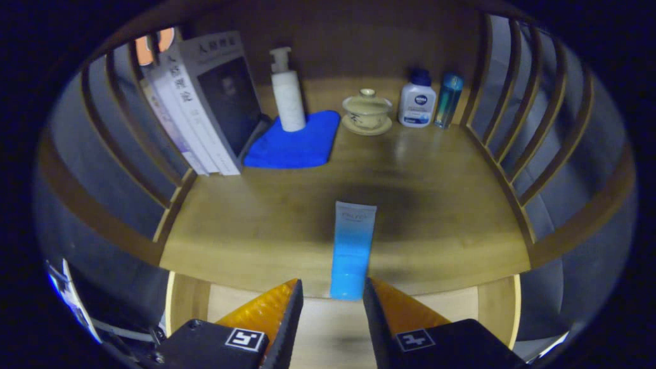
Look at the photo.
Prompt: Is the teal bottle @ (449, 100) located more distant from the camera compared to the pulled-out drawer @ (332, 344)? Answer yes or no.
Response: yes

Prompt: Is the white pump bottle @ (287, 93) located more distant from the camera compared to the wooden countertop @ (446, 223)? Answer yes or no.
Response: yes

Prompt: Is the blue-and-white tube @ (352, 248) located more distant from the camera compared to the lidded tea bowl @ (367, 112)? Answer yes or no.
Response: no

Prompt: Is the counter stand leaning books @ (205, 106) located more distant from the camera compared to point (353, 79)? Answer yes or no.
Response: no

